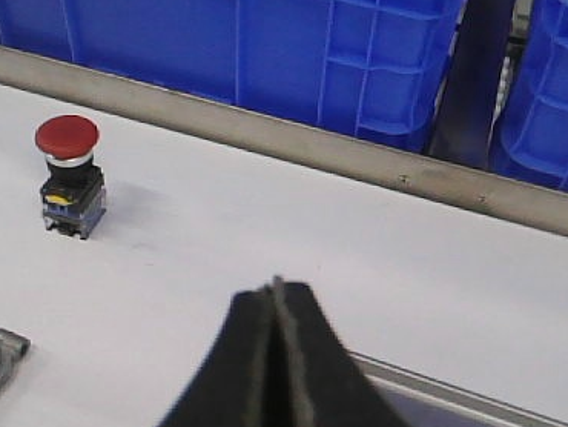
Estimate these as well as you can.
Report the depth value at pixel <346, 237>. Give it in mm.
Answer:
Around 504 mm.
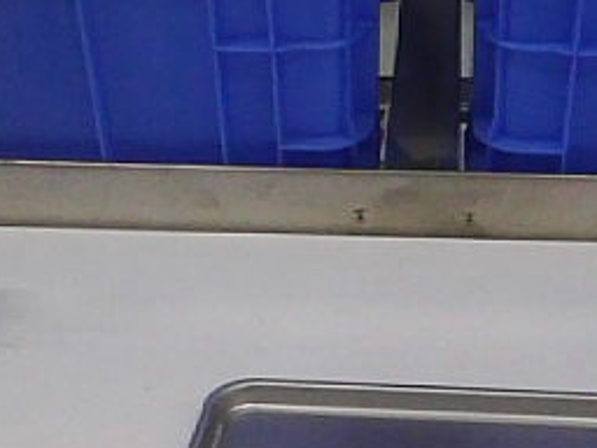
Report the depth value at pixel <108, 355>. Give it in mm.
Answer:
Around 485 mm.
